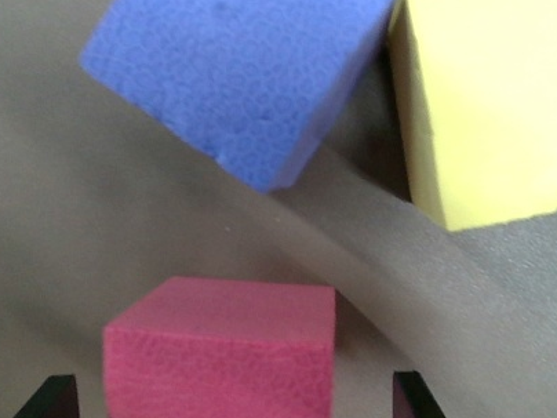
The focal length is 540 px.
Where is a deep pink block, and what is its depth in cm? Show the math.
Location: (218, 367)
Endpoints: (106, 396), (331, 396)
Span in the image = 331 - 106 = 225 px
Real span: about 5.8 cm
Depth = focal length * real span / span in the image = 540 * 5.8 / 225 = 13.9 cm
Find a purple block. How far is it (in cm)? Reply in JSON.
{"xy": [243, 32], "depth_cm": 12.5}
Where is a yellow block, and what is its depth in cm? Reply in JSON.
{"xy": [549, 88], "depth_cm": 11.9}
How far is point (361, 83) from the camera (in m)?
0.181
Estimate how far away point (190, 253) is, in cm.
19.2
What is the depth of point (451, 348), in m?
0.180
